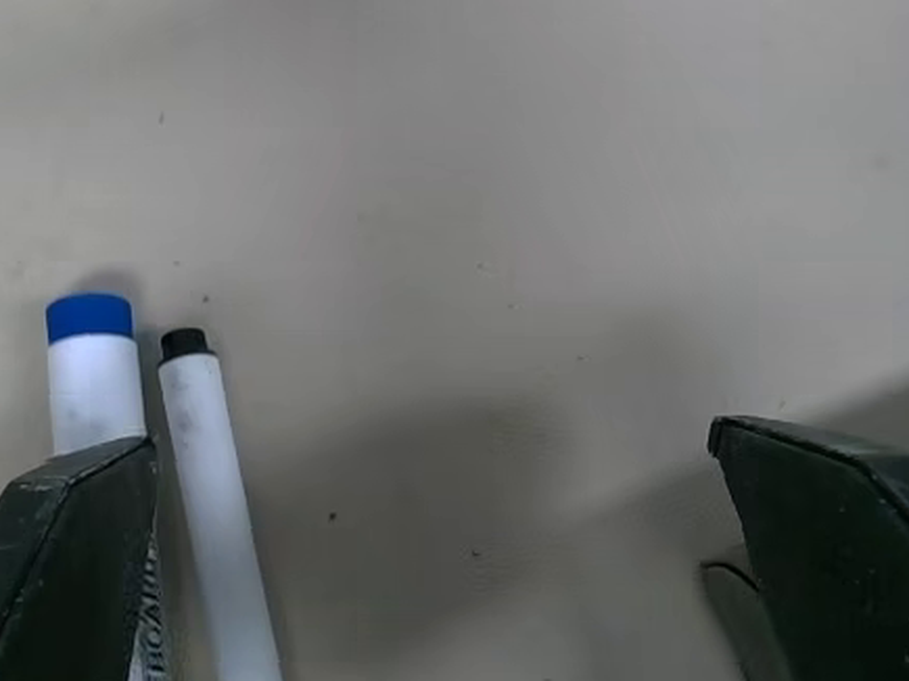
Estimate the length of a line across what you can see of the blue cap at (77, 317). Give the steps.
Real span ≈ 1.2 cm
Edges: (46, 320), (131, 313)
Span in the image = sqrt((131 - 46)^2 + (320 - 313)^2) = 85 px
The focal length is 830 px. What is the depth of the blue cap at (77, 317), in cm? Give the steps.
Depth = focal length * real span / span in the image = 830 * 1.2 / 85 = 11.7 cm
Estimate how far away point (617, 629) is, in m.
0.117
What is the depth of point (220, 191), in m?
0.135
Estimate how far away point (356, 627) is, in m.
0.119
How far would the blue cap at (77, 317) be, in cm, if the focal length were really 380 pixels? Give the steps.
Depth = focal length * real span / span in the image = 380 * 1.2 / 85 = 5.4 cm
